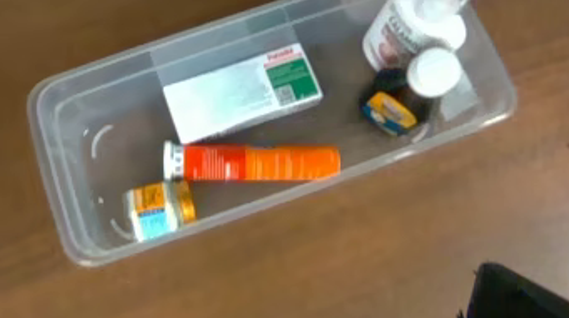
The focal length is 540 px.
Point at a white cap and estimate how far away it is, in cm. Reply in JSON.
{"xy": [434, 70], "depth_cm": 35.4}
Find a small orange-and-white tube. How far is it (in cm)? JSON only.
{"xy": [194, 162], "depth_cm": 42.4}
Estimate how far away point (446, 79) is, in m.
0.35
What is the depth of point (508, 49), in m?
0.48
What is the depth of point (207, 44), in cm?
40.4
